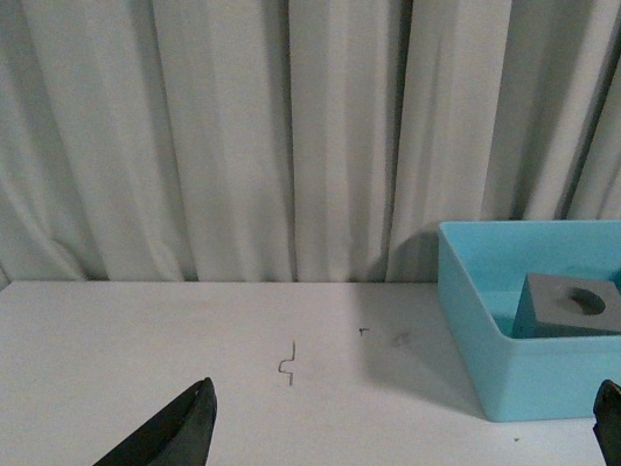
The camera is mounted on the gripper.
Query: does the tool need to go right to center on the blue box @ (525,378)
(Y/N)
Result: Y
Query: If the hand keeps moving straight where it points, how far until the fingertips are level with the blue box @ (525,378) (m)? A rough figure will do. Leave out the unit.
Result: 0.23
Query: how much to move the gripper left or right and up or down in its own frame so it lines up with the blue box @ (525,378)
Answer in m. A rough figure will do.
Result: 0.14 right, then 0.20 down
